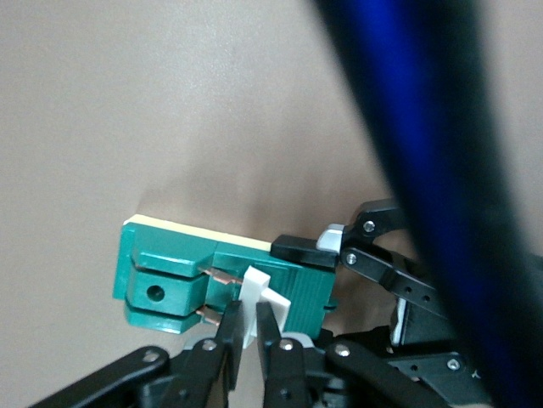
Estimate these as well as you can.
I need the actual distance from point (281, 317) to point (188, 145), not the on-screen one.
10.7 centimeters.

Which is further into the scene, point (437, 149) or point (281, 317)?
Point (437, 149).

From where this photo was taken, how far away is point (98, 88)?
18.1 centimeters.

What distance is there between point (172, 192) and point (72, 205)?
6.0 centimeters.

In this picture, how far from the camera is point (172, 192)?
19.4 centimeters.

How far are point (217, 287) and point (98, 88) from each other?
12.8 centimeters.

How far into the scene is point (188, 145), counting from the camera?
18.9 centimeters.

